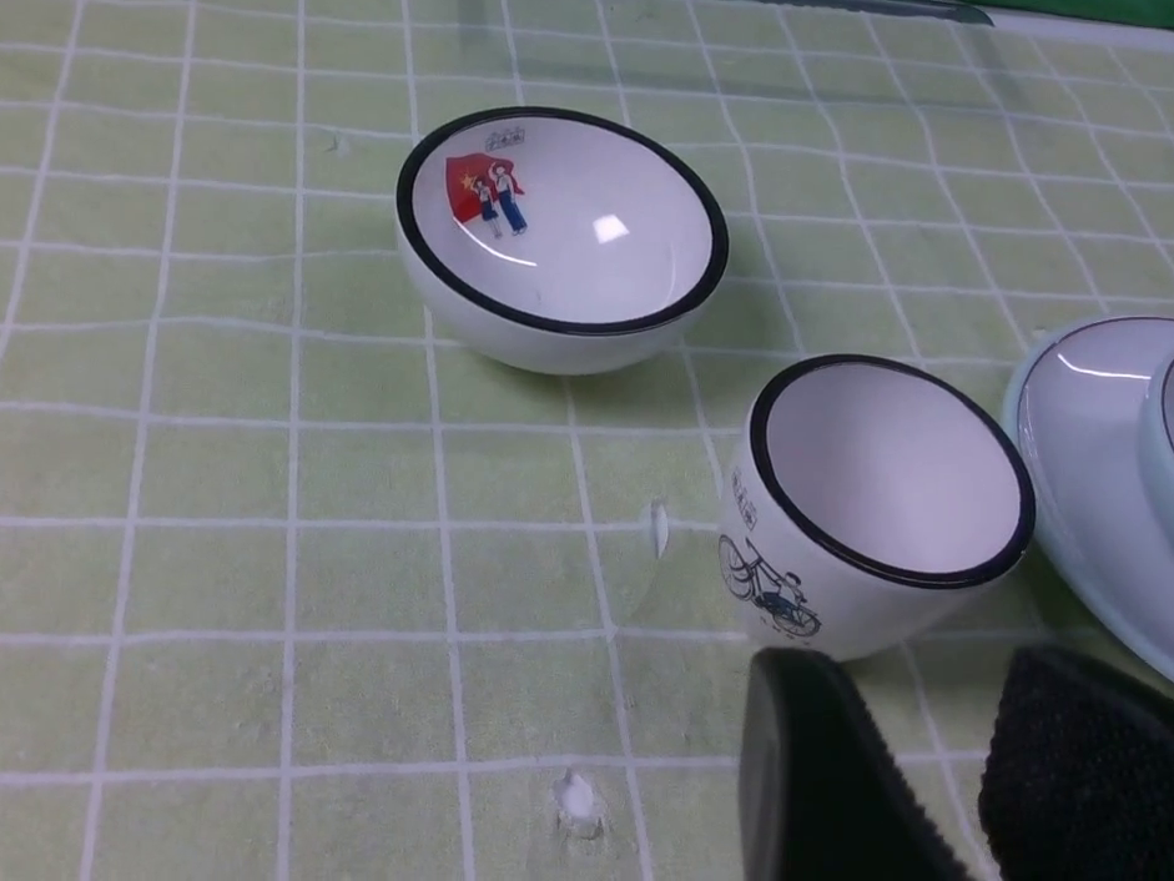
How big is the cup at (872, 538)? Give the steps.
Actual span: about 8.4 cm
Endpoints: (850, 659), (905, 364)
Span in the image = sqrt((905 - 850)^2 + (659 - 364)^2) = 300 px
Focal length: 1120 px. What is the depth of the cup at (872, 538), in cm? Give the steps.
Depth = focal length * actual span / span in the image = 1120 * 8.4 / 300 = 31.4 cm
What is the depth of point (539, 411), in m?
0.386
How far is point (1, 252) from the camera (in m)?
0.393
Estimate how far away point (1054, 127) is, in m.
0.540
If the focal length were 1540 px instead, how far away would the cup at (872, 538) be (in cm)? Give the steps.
Depth = focal length * actual span / span in the image = 1540 * 8.4 / 300 = 43.1 cm
